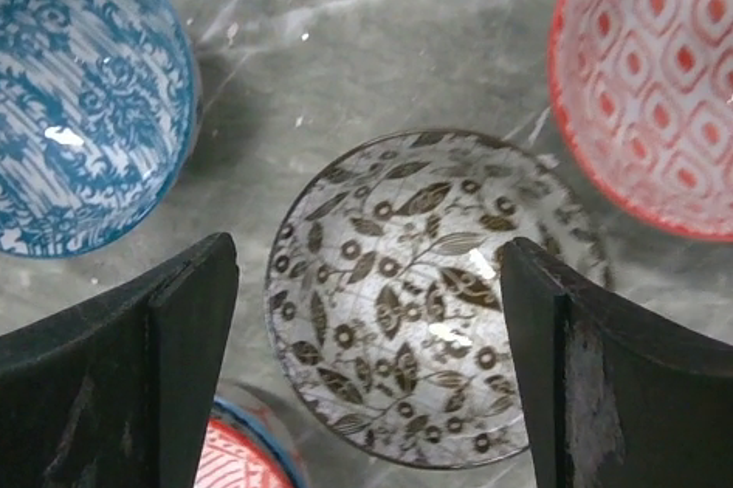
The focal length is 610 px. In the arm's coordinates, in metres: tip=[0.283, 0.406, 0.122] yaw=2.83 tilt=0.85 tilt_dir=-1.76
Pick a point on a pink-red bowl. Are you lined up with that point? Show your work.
Pink-red bowl: pixel (721, 48)
Spot straight below the gripper: (415, 206)
Gap right in the image ≈ 0.117 m
Gap up in the image ≈ 0.063 m
Image right, in the arm's axes = (cos(yaw), sin(yaw)) = (cos(2.83), sin(2.83)) = (-0.952, 0.307)
Image up, in the arm's axes = (-sin(yaw), cos(yaw)) = (-0.307, -0.952)
Move = gap right × image right + gap up × image up = 0.117 × (-0.952, 0.307) + 0.063 × (-0.307, -0.952) = (-0.131, -0.024) m
Goal = tip + move = (0.283, 0.406) + (-0.131, -0.024) = (0.152, 0.382) m
Distance to move = √((-0.131)² + (-0.024)²) = 0.133 m
Lined up (within 0.02 m)? 0.133 ≥ 0.02, so no
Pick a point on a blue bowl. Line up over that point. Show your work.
Blue bowl: pixel (31, 87)
Spot straight below the gripper: (415, 206)
Gap right in the image ≈ -0.164 m
Gap up in the image ≈ 0.048 m
Image right, in the arm's axes = (cos(yaw), sin(yaw)) = (cos(2.83), sin(2.83)) = (-0.952, 0.307)
Image up, in the arm's axes = (-sin(yaw), cos(yaw)) = (-0.307, -0.952)
Move = gap right × image right + gap up × image up = -0.164 × (-0.952, 0.307) + 0.048 × (-0.307, -0.952) = (0.141, -0.096) m
Goal = tip + move = (0.283, 0.406) + (0.141, -0.096) = (0.424, 0.310) m
Distance to move = √(0.141² + (-0.096)²) = 0.171 m
Lined up before the move (within 0.02 m)? 0.171 ≥ 0.02, so no
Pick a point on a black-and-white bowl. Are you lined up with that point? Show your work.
Black-and-white bowl: pixel (419, 296)
Spot straight below the gripper: (415, 206)
Gap right in the image ≈ 0.002 m
Gap up in the image ≈ -0.038 m
Image right, in the arm's axes = (cos(yaw), sin(yaw)) = (cos(2.83), sin(2.83)) = (-0.952, 0.307)
Image up, in the arm's axes = (-sin(yaw), cos(yaw)) = (-0.307, -0.952)
Move = gap right × image right + gap up × image up = 0.002 × (-0.952, 0.307) + (-0.038) × (-0.307, -0.952) = (0.010, 0.037) m
Goal = tip + move = (0.283, 0.406) + (0.010, 0.037) = (0.293, 0.443) m
Distance to move = √(0.010² + 0.037²) = 0.038 m
Lined up (within 0.02 m)? 0.038 ≥ 0.02, so no
